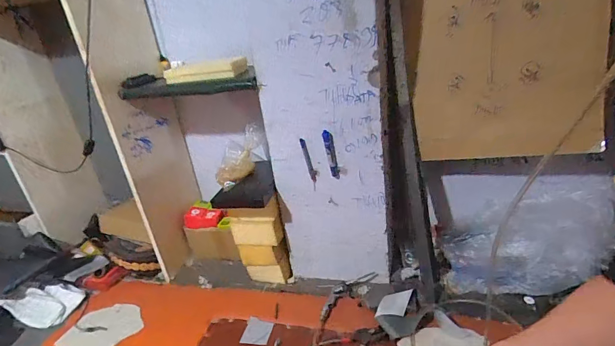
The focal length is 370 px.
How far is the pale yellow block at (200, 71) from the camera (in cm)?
103.7
